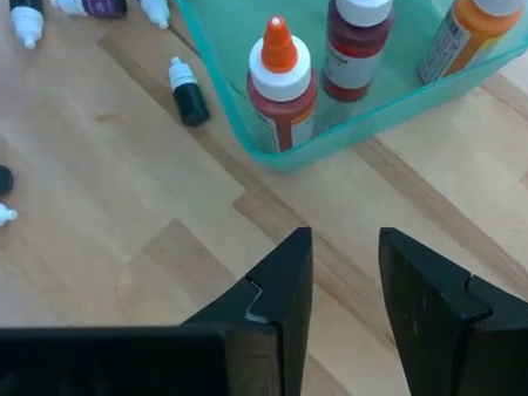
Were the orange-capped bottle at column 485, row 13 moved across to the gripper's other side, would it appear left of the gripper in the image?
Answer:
yes
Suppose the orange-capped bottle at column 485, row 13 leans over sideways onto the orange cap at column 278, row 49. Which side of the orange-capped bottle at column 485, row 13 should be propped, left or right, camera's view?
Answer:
left
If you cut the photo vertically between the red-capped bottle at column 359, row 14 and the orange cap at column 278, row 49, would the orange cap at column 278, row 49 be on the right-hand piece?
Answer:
no
